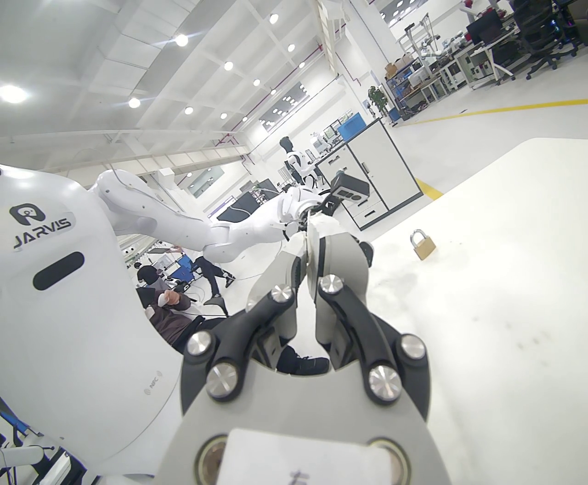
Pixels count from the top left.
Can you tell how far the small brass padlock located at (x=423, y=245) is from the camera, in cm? I'd say 46.7 cm.
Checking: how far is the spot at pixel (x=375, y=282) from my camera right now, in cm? It's about 51.6 cm away.
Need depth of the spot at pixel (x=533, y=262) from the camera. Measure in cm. 29.9 cm.
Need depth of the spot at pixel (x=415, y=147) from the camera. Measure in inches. The spot at pixel (x=415, y=147) sits about 144.6 in away.
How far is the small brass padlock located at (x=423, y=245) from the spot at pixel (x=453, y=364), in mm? About 249 mm apart.
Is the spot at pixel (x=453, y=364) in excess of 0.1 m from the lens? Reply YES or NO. YES
